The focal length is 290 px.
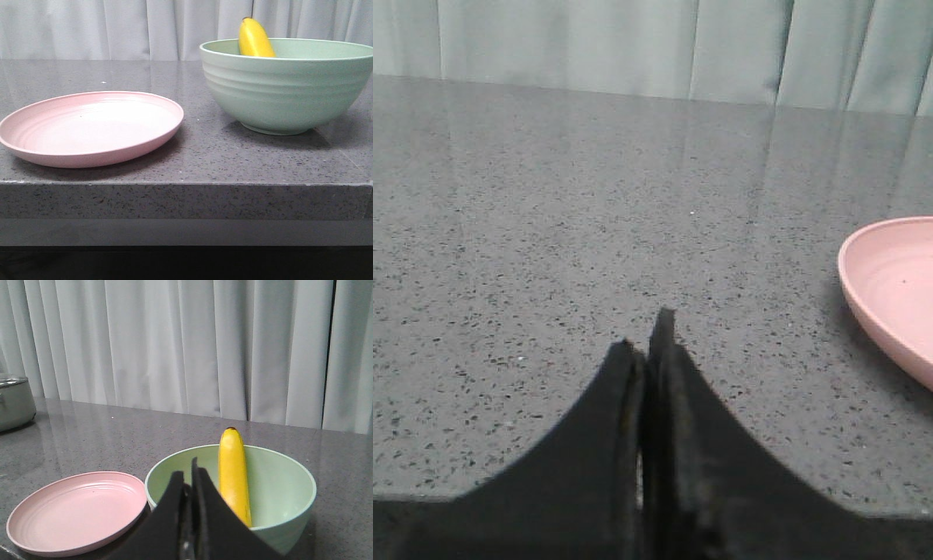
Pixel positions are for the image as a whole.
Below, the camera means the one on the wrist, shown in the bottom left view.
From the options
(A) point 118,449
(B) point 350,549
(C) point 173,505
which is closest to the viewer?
(C) point 173,505

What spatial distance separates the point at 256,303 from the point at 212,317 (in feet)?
0.43

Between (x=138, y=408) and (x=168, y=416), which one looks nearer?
(x=168, y=416)

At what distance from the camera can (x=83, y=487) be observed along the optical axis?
0.52 m

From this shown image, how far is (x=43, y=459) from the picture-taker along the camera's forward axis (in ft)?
2.24

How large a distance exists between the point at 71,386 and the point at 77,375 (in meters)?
0.07

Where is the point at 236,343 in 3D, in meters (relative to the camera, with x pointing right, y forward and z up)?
(0.144, 0.803, 0.195)

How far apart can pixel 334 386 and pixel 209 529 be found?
0.74 metres

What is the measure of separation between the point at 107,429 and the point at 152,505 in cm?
57.8

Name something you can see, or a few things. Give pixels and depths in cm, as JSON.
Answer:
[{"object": "pale curtain", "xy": [175, 344], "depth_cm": 89.5}, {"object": "bowl", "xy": [279, 490], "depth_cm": 39.5}, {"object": "banana", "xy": [234, 476], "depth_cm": 38.7}, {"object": "metal pot", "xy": [15, 402], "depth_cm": 88.5}]

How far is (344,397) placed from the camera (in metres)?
0.71

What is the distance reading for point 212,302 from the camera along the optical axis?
2.636 feet

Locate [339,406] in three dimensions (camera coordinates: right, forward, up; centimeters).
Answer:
(38.8, 72.3, 1.7)

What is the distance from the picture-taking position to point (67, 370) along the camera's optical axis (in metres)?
1.22

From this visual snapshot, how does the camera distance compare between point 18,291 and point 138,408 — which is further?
point 18,291

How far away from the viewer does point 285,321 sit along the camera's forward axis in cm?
74.1

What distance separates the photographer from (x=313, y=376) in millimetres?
732

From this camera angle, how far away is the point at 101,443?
750 millimetres
